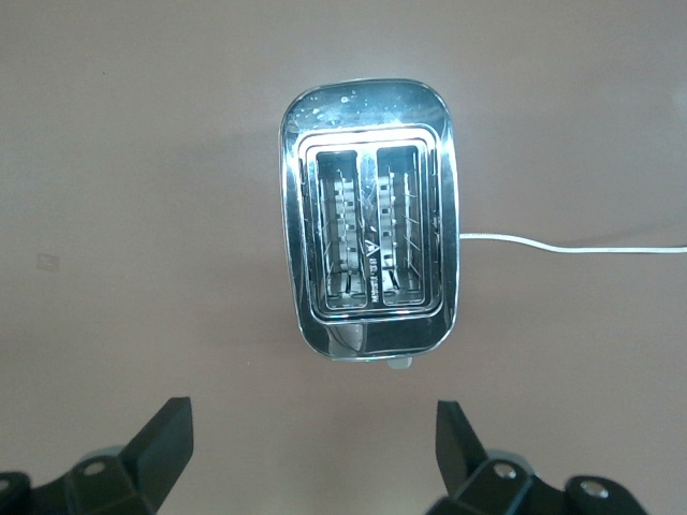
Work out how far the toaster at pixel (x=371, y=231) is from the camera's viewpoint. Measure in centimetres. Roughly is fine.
37 cm
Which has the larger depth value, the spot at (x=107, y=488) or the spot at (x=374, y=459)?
The spot at (x=374, y=459)
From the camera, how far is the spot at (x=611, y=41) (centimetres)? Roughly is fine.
51 cm
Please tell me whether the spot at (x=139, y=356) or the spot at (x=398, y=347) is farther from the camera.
The spot at (x=139, y=356)
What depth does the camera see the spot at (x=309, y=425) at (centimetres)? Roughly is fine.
60 cm
